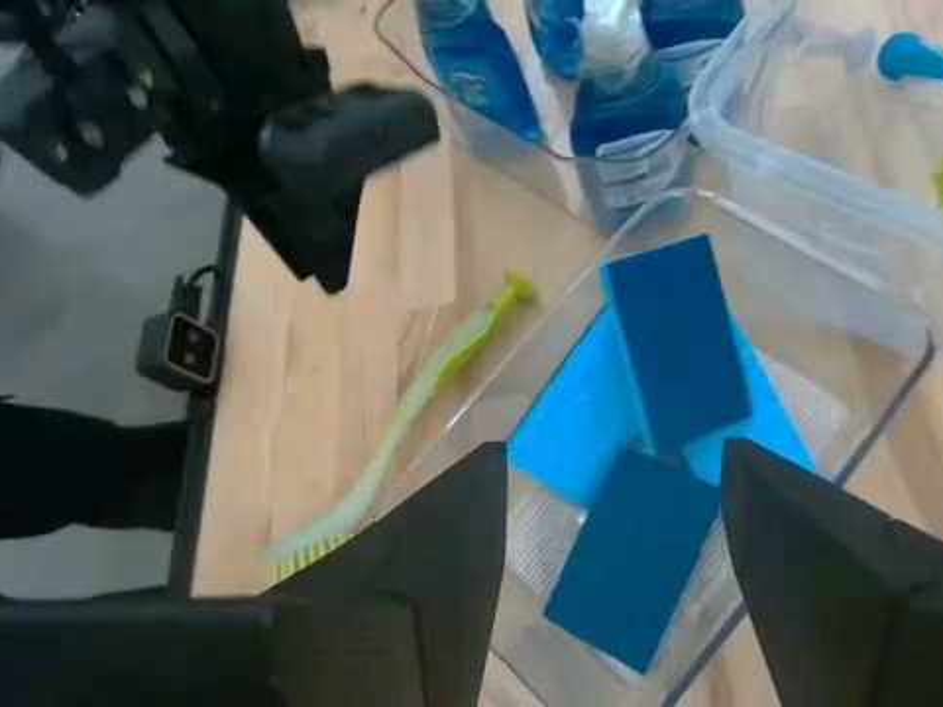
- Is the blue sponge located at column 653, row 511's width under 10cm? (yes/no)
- yes
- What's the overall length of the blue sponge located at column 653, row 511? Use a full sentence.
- Tip to tip, the blue sponge located at column 653, row 511 measures about 10.2cm.
